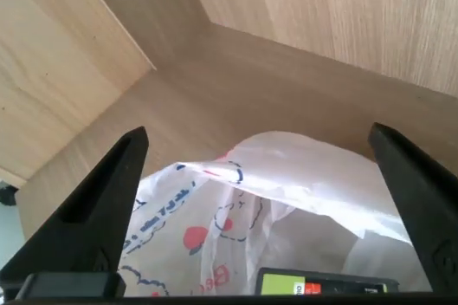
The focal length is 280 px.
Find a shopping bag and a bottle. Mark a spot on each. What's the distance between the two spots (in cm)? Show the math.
Shopping bag: pixel (217, 210), depth ≈ 27.5 cm
Bottle: pixel (326, 282), depth ≈ 19.5 cm
Offset across the image ≈ 8.7 cm
Depth offset = 27.5 - 19.5 = 8.0 cm
Straight-line distance = √(offset across the image² + depth offset²) = √(8.7² + 8.0²) = 11.8 cm
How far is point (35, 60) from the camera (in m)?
0.428
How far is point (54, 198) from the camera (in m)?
0.421
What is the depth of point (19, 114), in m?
0.449
